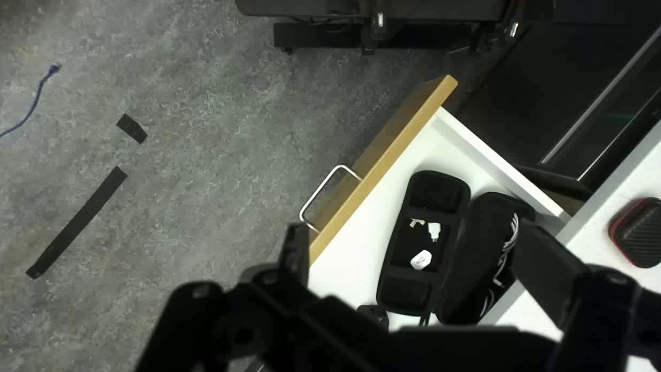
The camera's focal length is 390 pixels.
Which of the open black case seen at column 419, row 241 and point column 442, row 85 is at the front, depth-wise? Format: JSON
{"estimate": "point column 442, row 85"}
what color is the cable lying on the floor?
the cable on the floor is blue.
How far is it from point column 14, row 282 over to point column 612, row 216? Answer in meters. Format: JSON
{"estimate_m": 1.773}
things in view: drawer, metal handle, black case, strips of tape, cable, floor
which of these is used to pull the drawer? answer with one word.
handle
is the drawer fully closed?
no, the drawer is open.
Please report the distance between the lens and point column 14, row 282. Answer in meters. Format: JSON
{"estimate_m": 1.408}
